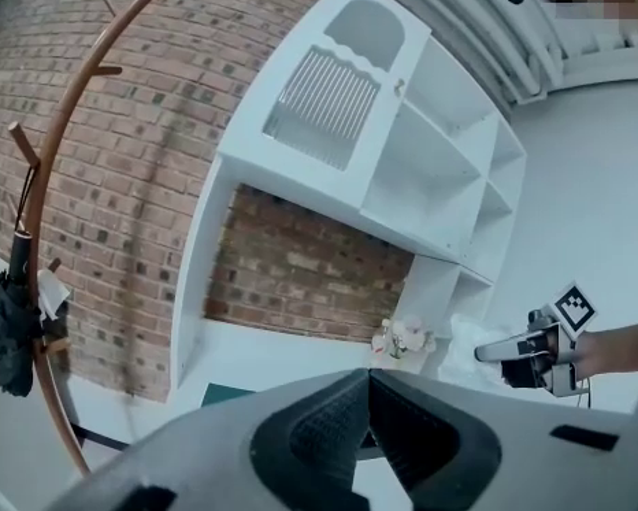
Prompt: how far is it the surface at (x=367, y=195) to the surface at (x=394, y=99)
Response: Looks like 33.2 cm.

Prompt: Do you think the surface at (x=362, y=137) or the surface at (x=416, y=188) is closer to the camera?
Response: The surface at (x=362, y=137) is nearer the lens.

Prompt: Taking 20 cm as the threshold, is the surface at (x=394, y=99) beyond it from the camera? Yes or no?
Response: yes

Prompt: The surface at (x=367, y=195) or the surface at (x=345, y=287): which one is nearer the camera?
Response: The surface at (x=367, y=195) is in front.

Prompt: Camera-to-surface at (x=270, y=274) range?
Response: 72.8 cm from the camera.

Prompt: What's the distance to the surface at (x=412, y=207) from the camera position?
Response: It's about 75.0 cm away.

